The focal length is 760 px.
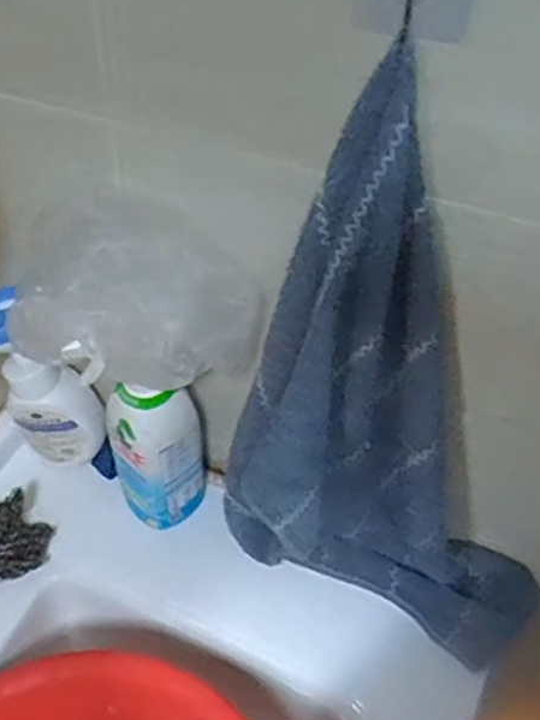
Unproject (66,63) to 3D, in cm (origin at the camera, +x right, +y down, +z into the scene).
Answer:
(-12.8, -18.7, 47.1)

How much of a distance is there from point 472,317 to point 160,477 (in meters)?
0.274

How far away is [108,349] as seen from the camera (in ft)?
1.576

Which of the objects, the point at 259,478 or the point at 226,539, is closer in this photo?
the point at 259,478

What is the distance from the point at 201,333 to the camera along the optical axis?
1.623 ft

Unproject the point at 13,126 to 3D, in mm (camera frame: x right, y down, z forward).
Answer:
(-178, -162, 517)

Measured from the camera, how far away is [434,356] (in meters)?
0.484

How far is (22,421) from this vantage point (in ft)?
2.169

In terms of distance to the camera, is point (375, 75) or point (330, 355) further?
point (330, 355)

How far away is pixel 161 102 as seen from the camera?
18.15 inches

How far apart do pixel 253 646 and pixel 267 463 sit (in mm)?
163

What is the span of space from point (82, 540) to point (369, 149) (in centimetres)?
42.9

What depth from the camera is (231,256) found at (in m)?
0.502

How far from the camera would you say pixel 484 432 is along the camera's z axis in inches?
21.36

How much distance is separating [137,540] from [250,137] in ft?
1.209

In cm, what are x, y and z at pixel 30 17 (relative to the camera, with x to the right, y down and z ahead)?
(-14.8, -21.1, 45.9)

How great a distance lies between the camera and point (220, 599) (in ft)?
2.056

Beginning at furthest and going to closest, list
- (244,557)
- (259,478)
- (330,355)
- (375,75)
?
1. (244,557)
2. (259,478)
3. (330,355)
4. (375,75)

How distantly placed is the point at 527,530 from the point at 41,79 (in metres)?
0.477

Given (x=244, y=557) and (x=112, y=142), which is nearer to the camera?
(x=112, y=142)

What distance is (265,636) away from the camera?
0.616m

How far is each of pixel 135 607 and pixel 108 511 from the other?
0.299ft

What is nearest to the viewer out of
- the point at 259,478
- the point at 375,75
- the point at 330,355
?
the point at 375,75
